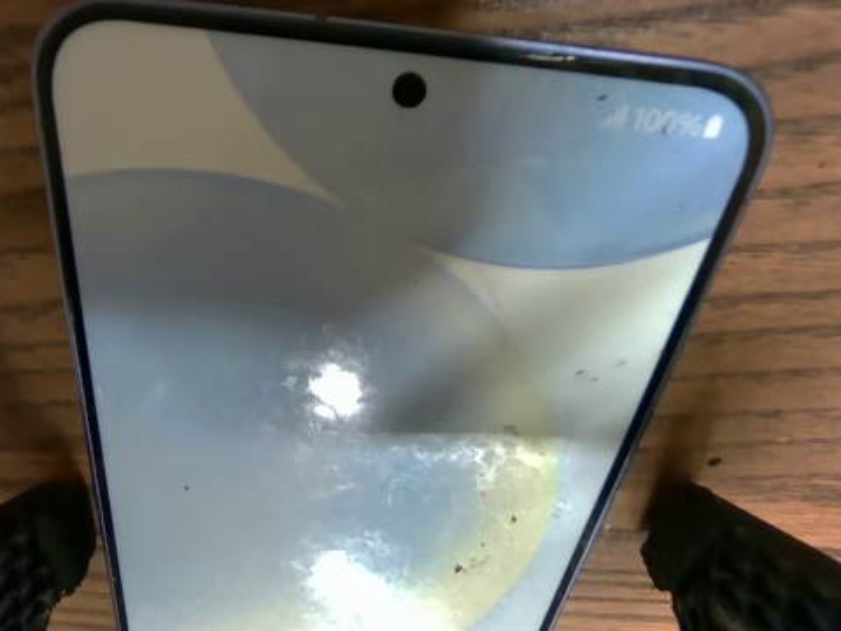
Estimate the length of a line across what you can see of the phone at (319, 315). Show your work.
True size ≈ 8.0 cm
Endpoints: (69, 315), (694, 315)
Apparent size = 694 − 69 = 625 px
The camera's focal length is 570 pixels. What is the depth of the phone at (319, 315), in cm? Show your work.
Depth = focal length × true size ÷ apparent size = 570 × 8.0 ÷ 625 = 7.3 cm
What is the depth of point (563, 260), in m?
0.065
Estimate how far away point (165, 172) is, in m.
0.065
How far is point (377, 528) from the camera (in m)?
0.088
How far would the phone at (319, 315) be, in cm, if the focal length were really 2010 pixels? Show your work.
Depth = focal length × true size ÷ apparent size = 2010 × 8.0 ÷ 625 = 25.7 cm
